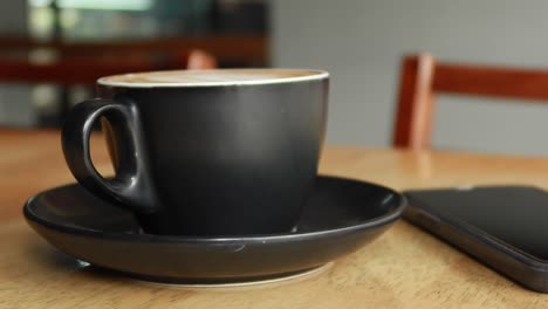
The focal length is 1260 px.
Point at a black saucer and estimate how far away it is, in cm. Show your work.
Position in the image: (220, 254)
Opposite edges: (48, 240), (399, 215)
Size in pixels = √((399 - 48)² + (240 - 215)²) = 352 px
Physical size ≈ 13.6 cm
Depth = focal length × physical size / size in pixels = 1260 × 13.6 / 352 = 48.7 cm
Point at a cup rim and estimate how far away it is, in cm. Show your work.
Position in the image: (193, 84)
Opposite edges: (97, 82), (327, 75)
Size in pixels = √((327 - 97)² + (82 - 75)²) = 230 px
Physical size ≈ 9.8 cm
Depth = focal length × physical size / size in pixels = 1260 × 9.8 / 230 = 53.7 cm
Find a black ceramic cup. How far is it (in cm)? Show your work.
Position in the image: (205, 146)
Opposite edges: (64, 151), (320, 144)
Size in pixels = √((320 - 64)² + (151 - 144)²) = 256 px
Physical size ≈ 10.5 cm
Depth = focal length × physical size / size in pixels = 1260 × 10.5 / 256 = 51.7 cm
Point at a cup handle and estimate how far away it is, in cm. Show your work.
Position in the image: (127, 150)
Opposite edges: (82, 102), (142, 212)
Size in pixels = √((142 - 82)² + (212 - 102)²) = 125 px
Physical size ≈ 5.1 cm
Depth = focal length × physical size / size in pixels = 1260 × 5.1 / 125 = 51.4 cm
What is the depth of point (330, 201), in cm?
60.5
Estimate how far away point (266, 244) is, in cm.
47.2
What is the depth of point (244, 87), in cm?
50.7
